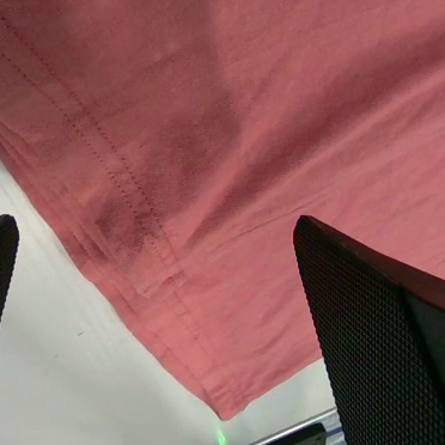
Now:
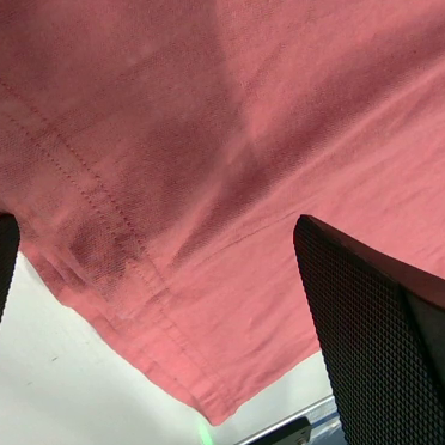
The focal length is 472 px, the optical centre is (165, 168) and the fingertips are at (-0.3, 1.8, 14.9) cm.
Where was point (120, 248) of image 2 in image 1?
[140, 225]
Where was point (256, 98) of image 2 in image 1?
[268, 95]
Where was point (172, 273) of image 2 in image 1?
[187, 254]
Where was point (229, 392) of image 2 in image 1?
[238, 387]
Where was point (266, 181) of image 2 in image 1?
[276, 172]
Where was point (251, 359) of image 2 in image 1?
[262, 355]
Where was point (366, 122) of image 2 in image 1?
[372, 123]
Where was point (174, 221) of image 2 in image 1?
[190, 204]
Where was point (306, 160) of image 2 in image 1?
[314, 155]
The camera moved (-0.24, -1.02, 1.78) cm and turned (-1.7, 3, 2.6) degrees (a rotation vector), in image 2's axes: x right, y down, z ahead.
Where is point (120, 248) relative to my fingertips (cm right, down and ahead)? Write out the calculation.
Match in image 1: (140, 225)
Lens distortion: small
Without the rotation = (140, 225) rotated by (1.7, -3, -2.6) degrees = (118, 213)
Shift in y = 213 - 248 = -35 px
Pixels from centre = 213 - 168 = 45 px
Depth = (focal length × move down - pixels from centre × move ahead) / shift = (472 × (-1.02) - 45 × 1.78) / (-35) = (-481.44 - 80.1) / (-35) = -561.54 / (-35) = 16.0 cm
Right of the camera = (x - centre x) × depth / focal length = (120 - 165) × 16.0 / 472 = -1.5 cm
Down from the camera = (y - centre y) × depth / focal length = (248 - 168) × 16.0 / 472 = 2.7 cm
From the fingertips = (right, down, depth) - fingertips = (-1.5, 2.7, 16.0) - (-0.3, 1.8, 14.9) = (-1.2, 0.9, 1.1) cm
Between the fingers? maybe
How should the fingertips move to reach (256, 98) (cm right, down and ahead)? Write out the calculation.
Match in image 1: (268, 95)
Lens distortion: small
Without the rotation = (268, 95) rotated by (1.7, -3, -2.6) degrees = (239, 77)
Shift in y = 77 - 98 = -21 px
Pixels from centre = 77 - 168 = -91 px
Depth = (focal length × move down - pixels from centre × move ahead) / shift = (472 × (-1.02) - (-91) × 1.78) / (-21) = (-481.44 - (-161.98)) / (-21) = -319.46 / (-21) = 15.2 cm
Right of the camera = (x - centre x) × depth / focal length = (256 - 165) × 15.2 / 472 = 2.9 cm
Down from the camera = (y - centre y) × depth / focal length = (98 - 168) × 15.2 / 472 = -2.3 cm
From the fingertips = (right, down, depth) - fingertips = (2.9, -2.3, 15.2) - (-0.3, 1.8, 14.9) = (3.2, -4.1, 0.3) cm
Between the fingers? no
